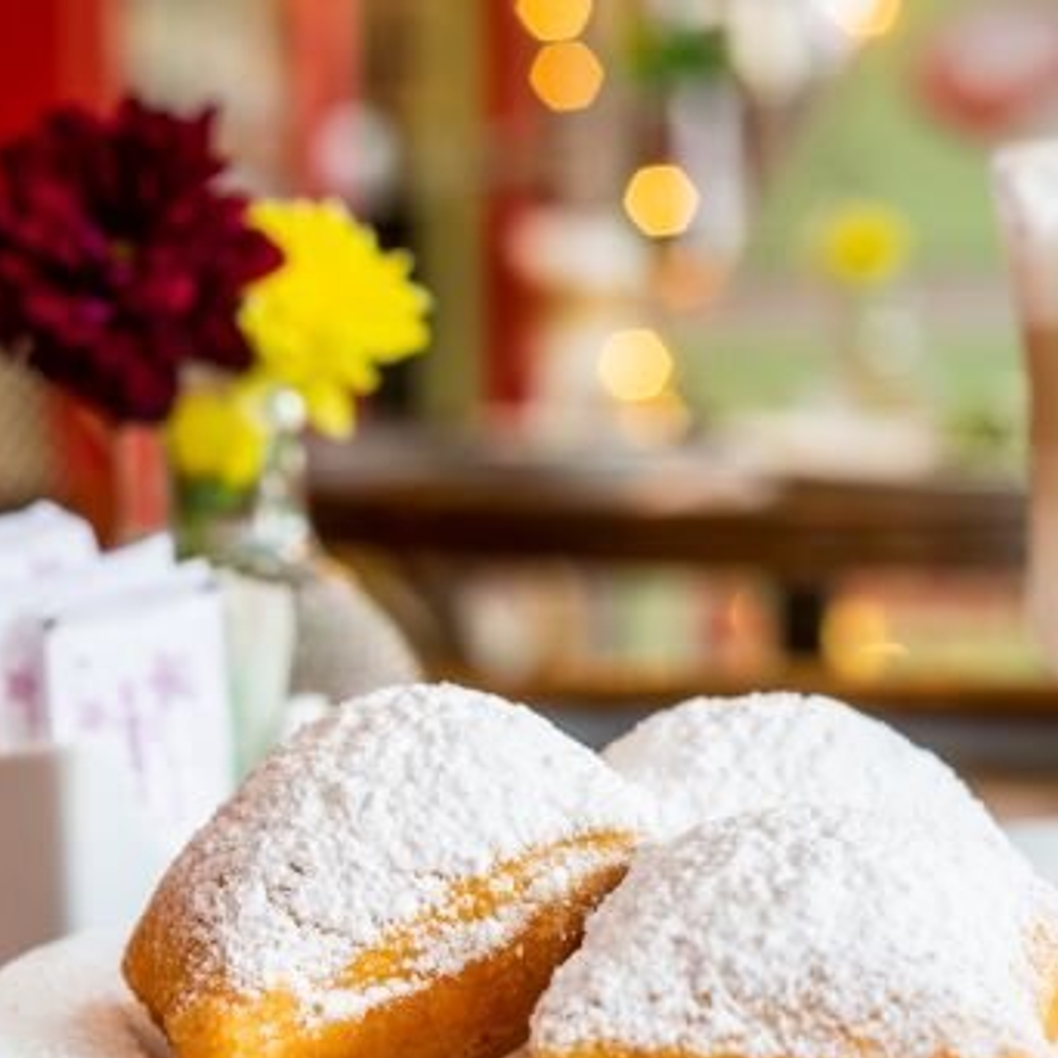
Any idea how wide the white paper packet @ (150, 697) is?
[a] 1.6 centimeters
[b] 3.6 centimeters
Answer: b
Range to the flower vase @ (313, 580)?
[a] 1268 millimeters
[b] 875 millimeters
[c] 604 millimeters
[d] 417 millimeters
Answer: b
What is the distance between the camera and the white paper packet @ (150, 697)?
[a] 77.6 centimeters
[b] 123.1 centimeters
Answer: a
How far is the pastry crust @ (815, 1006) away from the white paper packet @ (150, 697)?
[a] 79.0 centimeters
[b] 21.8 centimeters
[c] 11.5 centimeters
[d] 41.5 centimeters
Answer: b
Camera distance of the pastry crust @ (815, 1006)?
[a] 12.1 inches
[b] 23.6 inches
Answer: b
